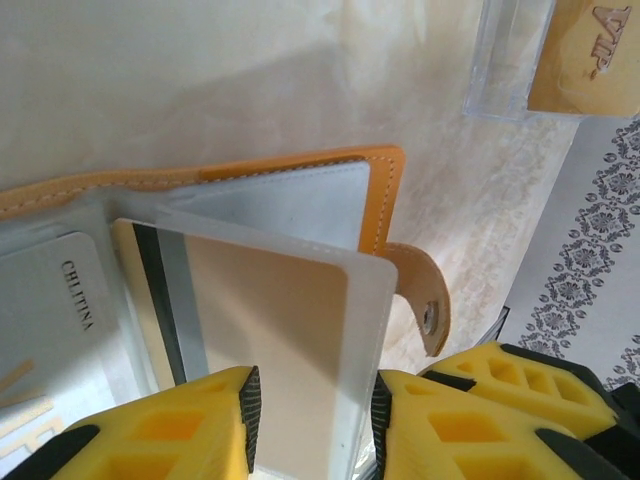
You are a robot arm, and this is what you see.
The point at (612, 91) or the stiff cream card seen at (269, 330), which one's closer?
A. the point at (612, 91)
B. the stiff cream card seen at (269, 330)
B. the stiff cream card seen at (269, 330)

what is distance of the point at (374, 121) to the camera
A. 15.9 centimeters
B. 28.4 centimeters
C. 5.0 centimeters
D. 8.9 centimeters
A. 15.9 centimeters

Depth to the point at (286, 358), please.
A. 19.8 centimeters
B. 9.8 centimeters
B. 9.8 centimeters

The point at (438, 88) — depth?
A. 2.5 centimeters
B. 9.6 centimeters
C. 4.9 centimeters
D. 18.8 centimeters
D. 18.8 centimeters

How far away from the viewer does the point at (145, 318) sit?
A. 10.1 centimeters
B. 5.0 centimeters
A. 10.1 centimeters

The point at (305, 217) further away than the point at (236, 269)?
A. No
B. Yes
B. Yes

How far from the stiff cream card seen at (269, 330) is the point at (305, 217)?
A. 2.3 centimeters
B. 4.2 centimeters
B. 4.2 centimeters

